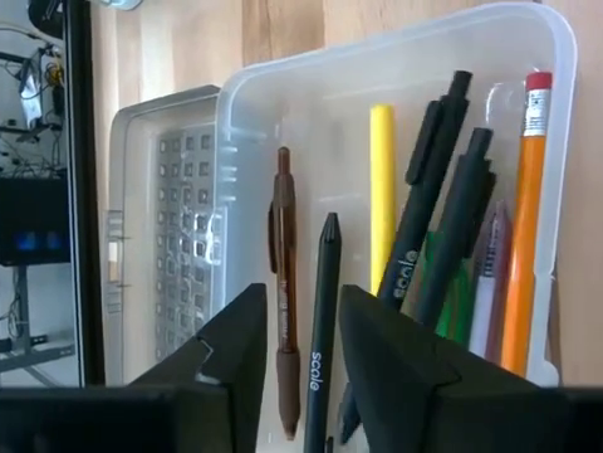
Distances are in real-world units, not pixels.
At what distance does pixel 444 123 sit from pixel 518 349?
79mm

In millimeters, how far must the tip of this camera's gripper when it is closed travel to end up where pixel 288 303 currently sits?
95

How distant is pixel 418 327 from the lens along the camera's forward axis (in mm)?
81

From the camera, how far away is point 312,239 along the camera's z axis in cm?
20.2

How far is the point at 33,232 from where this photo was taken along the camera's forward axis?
2160 mm

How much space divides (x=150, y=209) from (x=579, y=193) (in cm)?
25.3

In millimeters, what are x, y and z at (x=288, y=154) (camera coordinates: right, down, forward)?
(-7, -36, 203)

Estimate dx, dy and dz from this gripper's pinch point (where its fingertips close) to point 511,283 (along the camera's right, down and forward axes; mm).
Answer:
(66, -2, 25)

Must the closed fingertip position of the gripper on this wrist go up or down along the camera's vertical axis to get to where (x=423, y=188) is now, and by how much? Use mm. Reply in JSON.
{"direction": "up", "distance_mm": 34}

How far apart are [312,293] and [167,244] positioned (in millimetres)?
128

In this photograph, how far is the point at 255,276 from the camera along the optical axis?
0.685ft

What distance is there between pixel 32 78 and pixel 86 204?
9.436 ft

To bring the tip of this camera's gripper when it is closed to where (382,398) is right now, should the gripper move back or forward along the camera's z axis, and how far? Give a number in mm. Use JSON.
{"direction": "back", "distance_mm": 32}

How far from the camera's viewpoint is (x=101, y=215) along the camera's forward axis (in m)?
0.352

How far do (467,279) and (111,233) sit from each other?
24.9 centimetres

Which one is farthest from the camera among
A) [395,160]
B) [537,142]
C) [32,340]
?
[32,340]

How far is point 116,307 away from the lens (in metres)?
0.305

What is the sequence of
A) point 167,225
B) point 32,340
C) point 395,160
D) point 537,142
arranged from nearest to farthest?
point 537,142
point 395,160
point 167,225
point 32,340

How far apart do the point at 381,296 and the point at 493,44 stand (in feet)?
0.312

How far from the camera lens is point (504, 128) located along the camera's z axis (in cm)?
14.7

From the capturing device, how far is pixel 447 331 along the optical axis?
14.9 centimetres

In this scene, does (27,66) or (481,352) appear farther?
(27,66)

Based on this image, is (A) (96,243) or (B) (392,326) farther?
(A) (96,243)

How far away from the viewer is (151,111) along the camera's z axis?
259mm

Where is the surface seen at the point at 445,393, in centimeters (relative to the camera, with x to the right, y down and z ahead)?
(2.0, 2.3, 5.8)

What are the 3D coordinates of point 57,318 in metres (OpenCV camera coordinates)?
(-1.686, 0.637, 2.649)
